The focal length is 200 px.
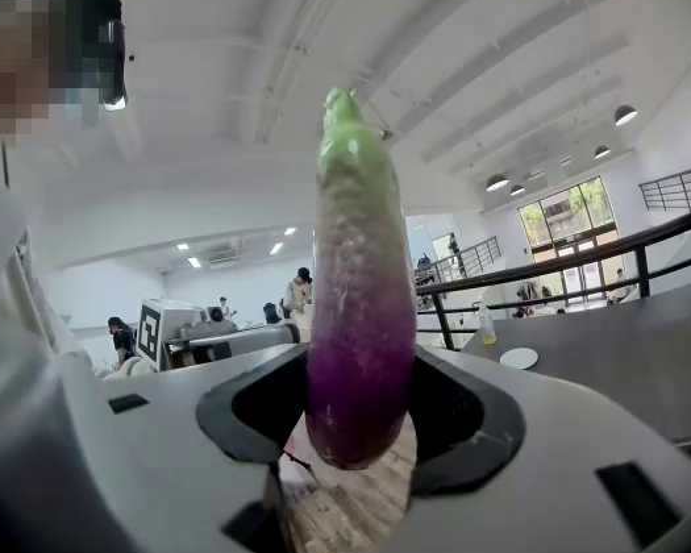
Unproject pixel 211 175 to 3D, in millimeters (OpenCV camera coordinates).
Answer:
(-1726, -1220, 2066)

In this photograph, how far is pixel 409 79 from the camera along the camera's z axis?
1911mm

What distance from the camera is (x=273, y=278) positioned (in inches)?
272.00

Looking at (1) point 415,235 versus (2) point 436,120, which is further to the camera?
(1) point 415,235

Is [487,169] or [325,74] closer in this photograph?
[325,74]

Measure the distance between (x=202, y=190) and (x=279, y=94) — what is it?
1.459 m

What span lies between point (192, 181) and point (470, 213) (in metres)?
7.140

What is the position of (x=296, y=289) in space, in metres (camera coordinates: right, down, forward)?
(-0.685, 0.181, 2.780)

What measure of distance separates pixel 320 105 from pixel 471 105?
293.6 centimetres

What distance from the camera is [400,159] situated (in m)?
3.913

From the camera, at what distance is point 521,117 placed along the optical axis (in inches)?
103.58

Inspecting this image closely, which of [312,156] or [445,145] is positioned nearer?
[312,156]

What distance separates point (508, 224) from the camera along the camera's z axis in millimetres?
5740

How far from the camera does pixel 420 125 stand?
302.4 centimetres

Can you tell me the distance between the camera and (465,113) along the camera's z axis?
2.746 m

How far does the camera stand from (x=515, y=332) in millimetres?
800

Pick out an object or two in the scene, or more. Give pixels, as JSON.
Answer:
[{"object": "upright eggplant", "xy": [359, 314]}]

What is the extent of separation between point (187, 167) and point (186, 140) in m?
0.363
